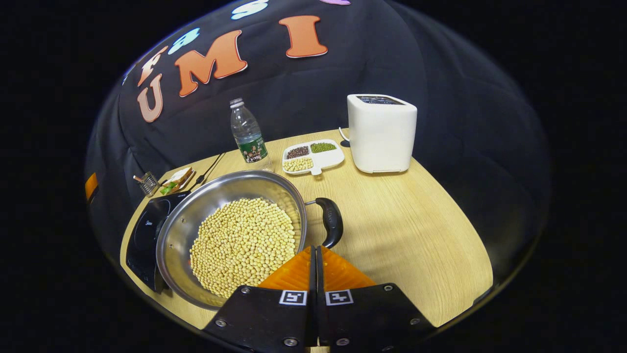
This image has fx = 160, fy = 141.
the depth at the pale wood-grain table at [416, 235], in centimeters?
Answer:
Roughly 18.1 cm
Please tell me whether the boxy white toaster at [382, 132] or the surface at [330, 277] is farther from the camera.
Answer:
The boxy white toaster at [382, 132]
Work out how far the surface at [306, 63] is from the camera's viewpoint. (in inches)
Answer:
Roughly 16.6 in
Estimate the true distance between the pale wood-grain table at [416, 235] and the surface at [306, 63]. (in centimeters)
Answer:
Roughly 64.5 cm
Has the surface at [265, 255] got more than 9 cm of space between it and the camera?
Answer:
Yes
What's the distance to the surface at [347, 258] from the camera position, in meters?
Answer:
Roughly 0.179 m
